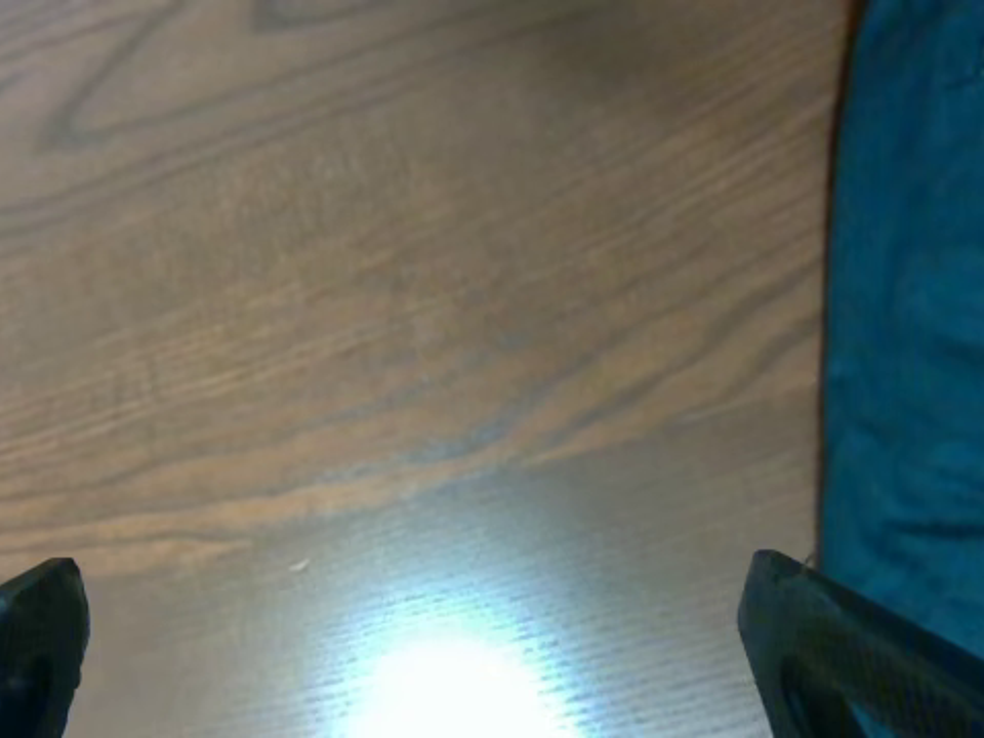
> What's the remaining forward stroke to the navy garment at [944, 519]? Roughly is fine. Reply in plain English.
For the fingertips to be even with the navy garment at [944, 519], the arm must advance 14 cm.
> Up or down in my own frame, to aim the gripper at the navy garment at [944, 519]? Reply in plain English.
For pointing at the navy garment at [944, 519], the required vertical shift in the tool frame is down.
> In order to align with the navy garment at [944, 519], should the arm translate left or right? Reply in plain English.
From the hand's current position, the navy garment at [944, 519] is to the right.
